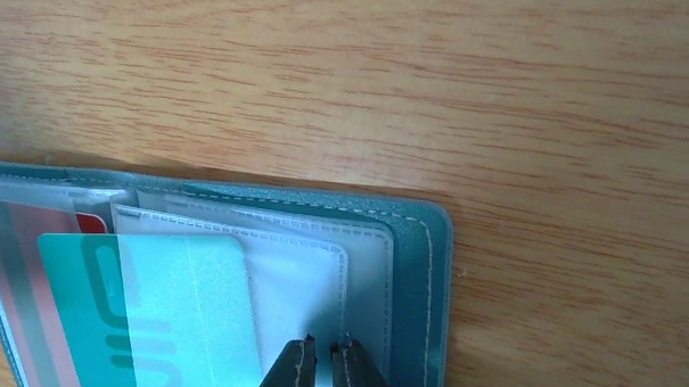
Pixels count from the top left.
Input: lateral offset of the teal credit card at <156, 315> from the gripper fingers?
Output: From here, 0.039 m to the left.
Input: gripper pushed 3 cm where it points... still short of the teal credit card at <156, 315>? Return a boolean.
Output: False
